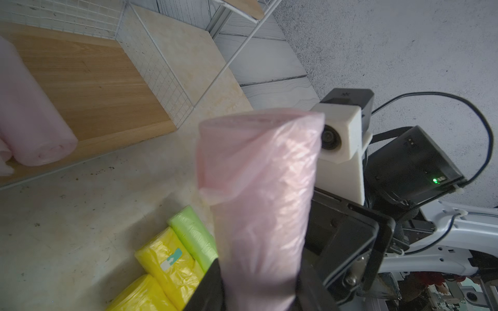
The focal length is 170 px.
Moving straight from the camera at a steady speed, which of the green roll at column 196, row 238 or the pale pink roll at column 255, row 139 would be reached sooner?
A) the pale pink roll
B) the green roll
A
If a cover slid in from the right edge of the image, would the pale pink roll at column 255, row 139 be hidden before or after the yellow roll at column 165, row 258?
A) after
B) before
B
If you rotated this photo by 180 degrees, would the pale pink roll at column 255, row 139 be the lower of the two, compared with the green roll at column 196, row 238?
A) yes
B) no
A
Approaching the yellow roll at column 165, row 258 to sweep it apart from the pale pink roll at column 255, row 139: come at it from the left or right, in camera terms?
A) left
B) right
B
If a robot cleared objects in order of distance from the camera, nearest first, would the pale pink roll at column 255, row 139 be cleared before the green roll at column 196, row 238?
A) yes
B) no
A
